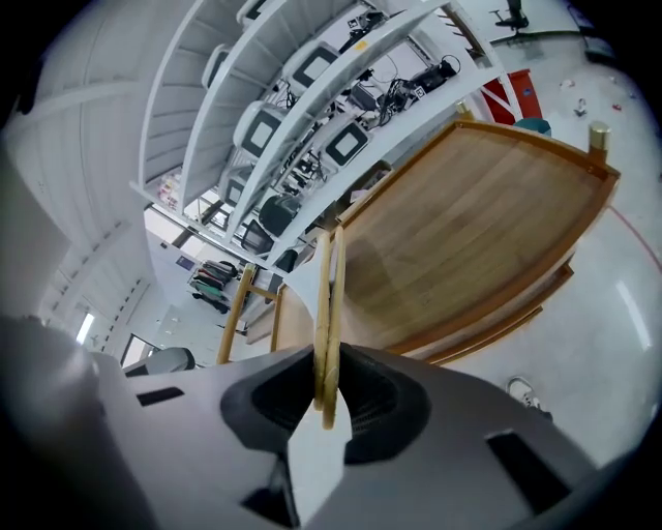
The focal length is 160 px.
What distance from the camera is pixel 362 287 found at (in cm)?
23.5

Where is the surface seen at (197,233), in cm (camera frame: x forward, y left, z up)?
(399.0, 415.8, 114.2)

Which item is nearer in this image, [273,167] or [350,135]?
[350,135]

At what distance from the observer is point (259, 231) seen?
4.800 feet

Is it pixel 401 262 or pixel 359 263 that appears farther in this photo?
pixel 359 263

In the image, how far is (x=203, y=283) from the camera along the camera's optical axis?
3.03 m

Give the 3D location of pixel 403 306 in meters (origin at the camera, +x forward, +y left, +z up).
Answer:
(0.168, -0.086, -0.043)

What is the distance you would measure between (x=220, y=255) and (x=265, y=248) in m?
3.81

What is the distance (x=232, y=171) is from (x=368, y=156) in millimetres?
891

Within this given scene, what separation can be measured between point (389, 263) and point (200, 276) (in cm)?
424.3

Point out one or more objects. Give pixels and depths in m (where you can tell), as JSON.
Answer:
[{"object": "chair seat", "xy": [465, 228], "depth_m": 0.139}, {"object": "slippers", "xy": [323, 315]}]

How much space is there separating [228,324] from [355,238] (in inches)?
14.45

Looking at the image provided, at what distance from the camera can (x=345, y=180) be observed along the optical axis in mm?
741

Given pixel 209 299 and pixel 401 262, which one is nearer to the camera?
pixel 401 262

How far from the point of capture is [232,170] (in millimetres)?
866

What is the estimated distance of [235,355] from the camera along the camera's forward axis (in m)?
2.72

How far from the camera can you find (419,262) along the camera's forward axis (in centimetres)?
17.4

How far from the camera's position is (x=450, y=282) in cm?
13.6
